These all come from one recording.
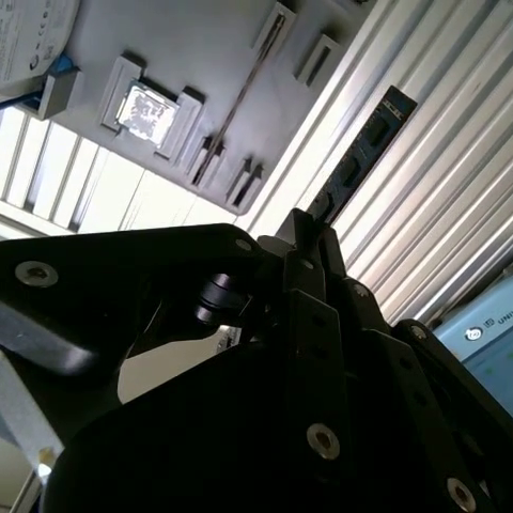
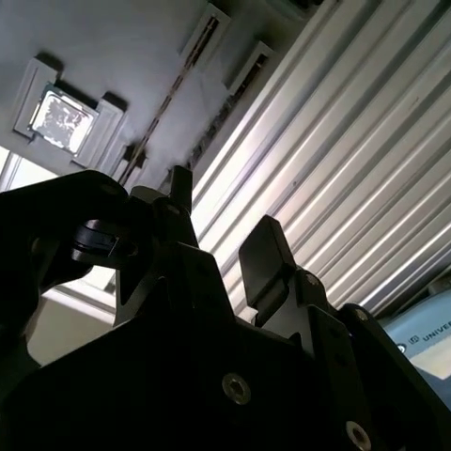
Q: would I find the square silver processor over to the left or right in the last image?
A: Left.
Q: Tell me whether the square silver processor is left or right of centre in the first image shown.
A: Left.
